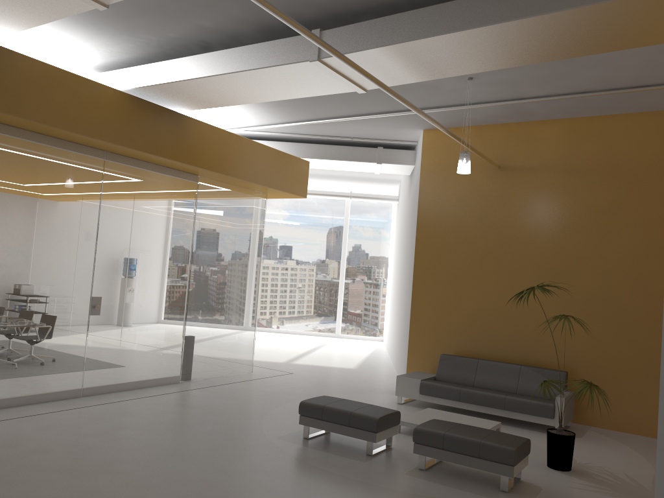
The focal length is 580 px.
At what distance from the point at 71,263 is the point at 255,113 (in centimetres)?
399

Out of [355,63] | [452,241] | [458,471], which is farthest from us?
[452,241]

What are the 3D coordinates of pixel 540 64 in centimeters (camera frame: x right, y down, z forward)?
(245, -217, 676)

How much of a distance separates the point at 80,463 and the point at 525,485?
4.09 m

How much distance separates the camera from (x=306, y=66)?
607 centimetres

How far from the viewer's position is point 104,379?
7.87 meters

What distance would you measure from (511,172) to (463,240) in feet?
4.35

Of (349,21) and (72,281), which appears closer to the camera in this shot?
(349,21)

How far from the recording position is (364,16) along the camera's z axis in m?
5.88

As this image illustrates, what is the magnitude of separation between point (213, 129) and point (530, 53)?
4.94 metres

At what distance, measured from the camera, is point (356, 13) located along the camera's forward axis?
5.84 m

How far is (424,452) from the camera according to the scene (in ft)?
18.4

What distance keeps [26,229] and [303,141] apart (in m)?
5.85

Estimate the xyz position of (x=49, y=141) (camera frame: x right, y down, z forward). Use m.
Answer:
(-3.48, -1.32, 7.08)

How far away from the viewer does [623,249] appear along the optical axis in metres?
8.14

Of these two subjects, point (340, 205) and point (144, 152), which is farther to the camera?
point (340, 205)

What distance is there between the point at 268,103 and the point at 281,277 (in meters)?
9.49

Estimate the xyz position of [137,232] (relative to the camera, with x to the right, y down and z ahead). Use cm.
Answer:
(-278, -24, 824)

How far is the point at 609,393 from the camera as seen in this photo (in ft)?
26.5

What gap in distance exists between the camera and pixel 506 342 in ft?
29.2

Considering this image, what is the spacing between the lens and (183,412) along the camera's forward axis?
7.16 meters

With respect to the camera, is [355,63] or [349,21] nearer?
[355,63]

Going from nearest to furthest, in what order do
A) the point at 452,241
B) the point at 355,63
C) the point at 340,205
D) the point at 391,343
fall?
the point at 355,63, the point at 452,241, the point at 391,343, the point at 340,205
